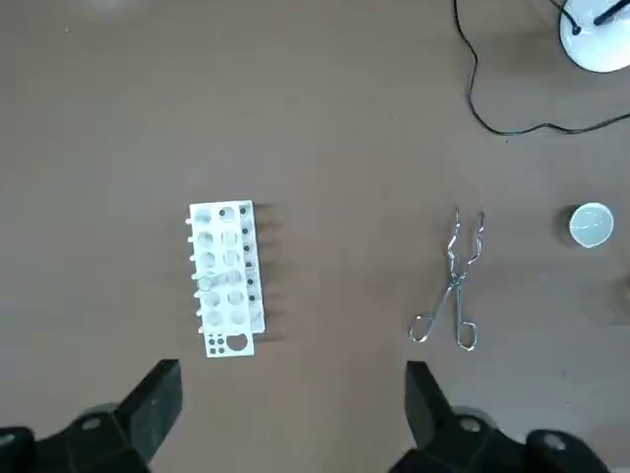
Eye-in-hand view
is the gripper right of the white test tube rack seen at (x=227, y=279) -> Yes
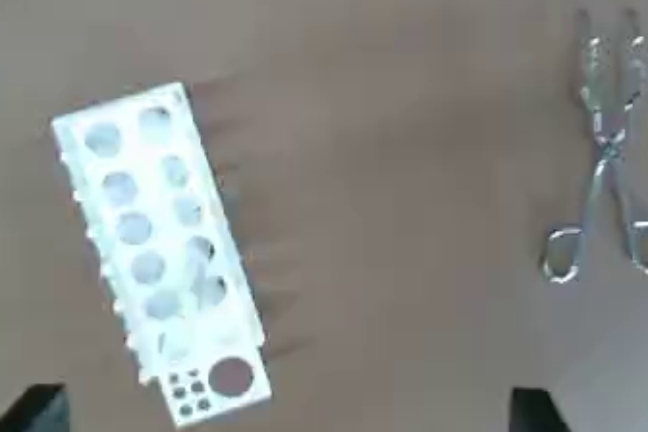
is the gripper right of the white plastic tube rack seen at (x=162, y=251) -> Yes
